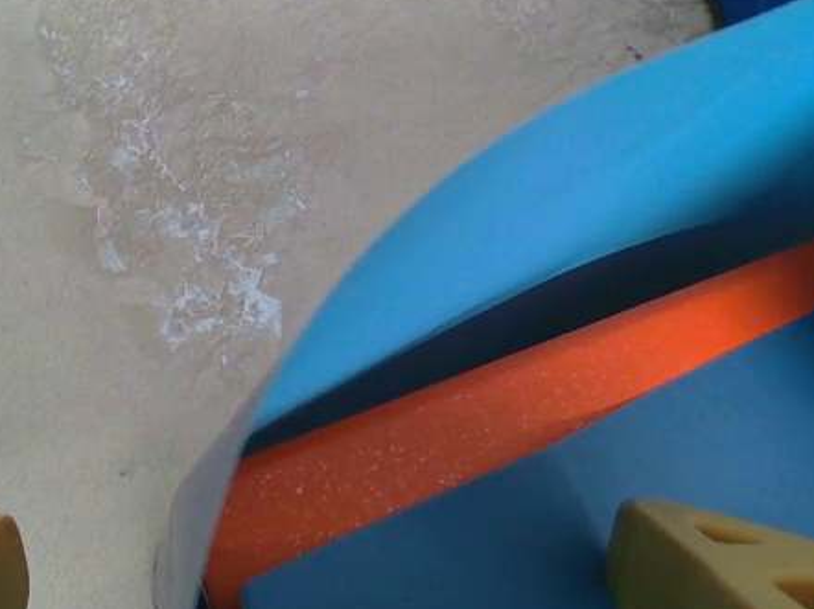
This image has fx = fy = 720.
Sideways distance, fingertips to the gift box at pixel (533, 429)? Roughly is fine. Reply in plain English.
The lateral move that lines the hand up with the gift box at pixel (533, 429) is 32 mm right.
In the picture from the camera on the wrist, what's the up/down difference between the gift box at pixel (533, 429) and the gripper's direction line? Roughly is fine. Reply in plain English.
To line the gripper up with the gift box at pixel (533, 429) in its own frame, it must move 8 mm up.
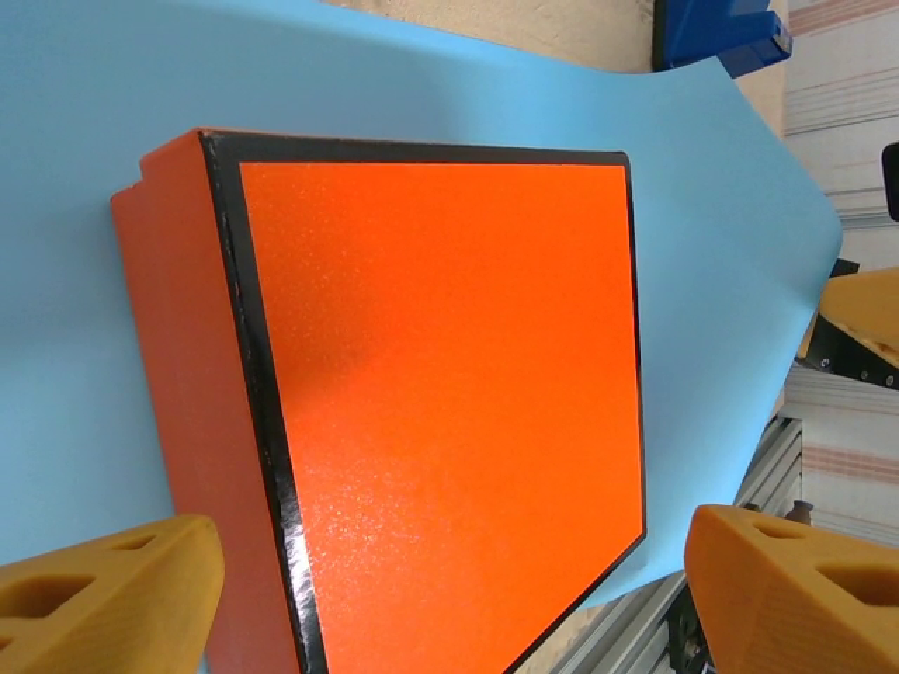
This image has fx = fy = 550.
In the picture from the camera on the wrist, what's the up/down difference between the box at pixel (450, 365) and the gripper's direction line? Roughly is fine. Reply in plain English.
To line the gripper up with the box at pixel (450, 365) in its own frame, it must move 7 mm up.
